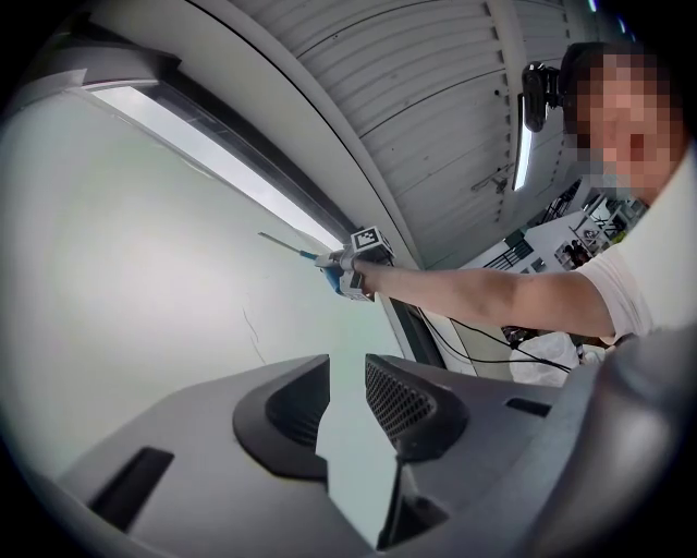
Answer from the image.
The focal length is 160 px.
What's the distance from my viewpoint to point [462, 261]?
Point [462, 261] sits about 295.8 cm away.
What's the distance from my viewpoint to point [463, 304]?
Point [463, 304] sits about 23.5 cm away.
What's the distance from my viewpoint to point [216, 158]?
Point [216, 158] sits about 51.6 cm away.
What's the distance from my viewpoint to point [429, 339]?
Point [429, 339] sits about 156.5 cm away.
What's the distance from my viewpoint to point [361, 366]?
Point [361, 366] sits about 46.0 cm away.
